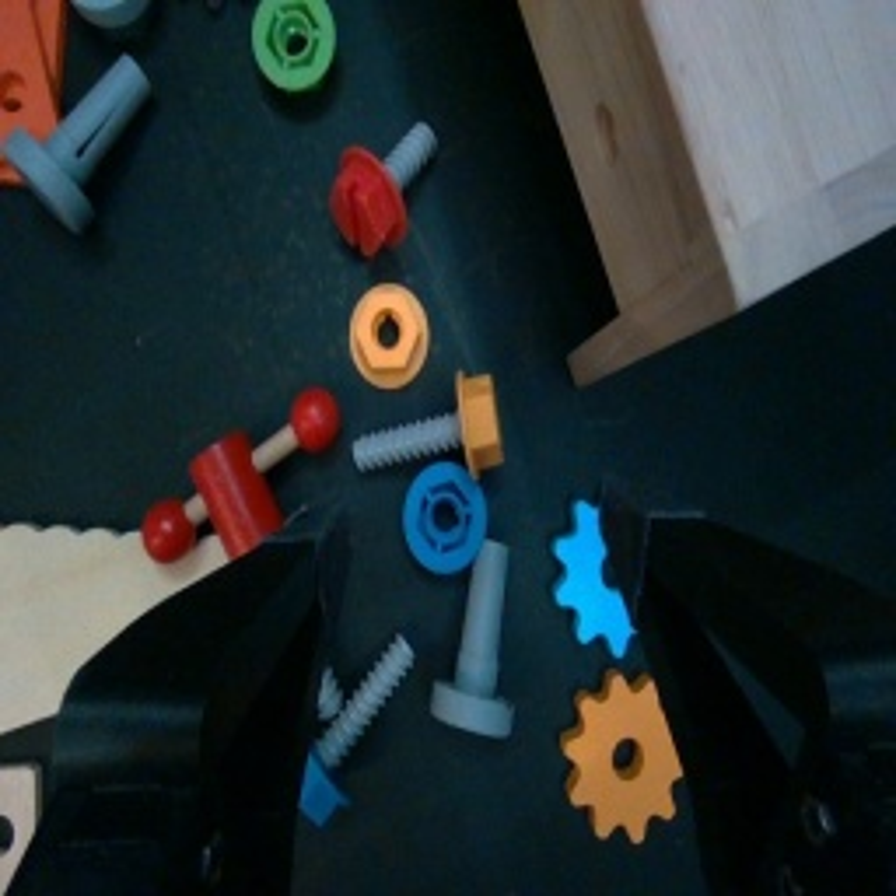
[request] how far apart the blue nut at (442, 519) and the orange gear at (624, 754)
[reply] 112 mm.
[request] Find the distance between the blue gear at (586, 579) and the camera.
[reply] 233 mm.
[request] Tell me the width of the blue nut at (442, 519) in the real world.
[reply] 35 mm.
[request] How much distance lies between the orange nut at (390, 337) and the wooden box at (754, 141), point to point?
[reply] 156 mm.
